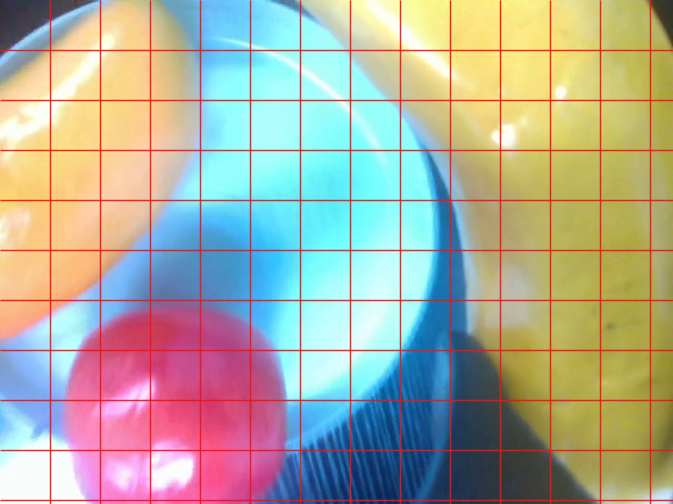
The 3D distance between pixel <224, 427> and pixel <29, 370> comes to ten centimetres.
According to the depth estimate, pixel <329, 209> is twenty-seven centimetres from the camera.
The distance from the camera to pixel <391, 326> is twenty-nine centimetres.
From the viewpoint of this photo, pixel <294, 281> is twenty-seven centimetres away.
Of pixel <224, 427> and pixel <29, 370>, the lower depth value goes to pixel <224, 427>.
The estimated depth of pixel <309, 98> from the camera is twenty-six centimetres.
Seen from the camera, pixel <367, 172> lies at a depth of twenty-seven centimetres.
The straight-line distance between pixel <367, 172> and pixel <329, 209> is two centimetres.
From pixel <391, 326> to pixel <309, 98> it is ten centimetres.
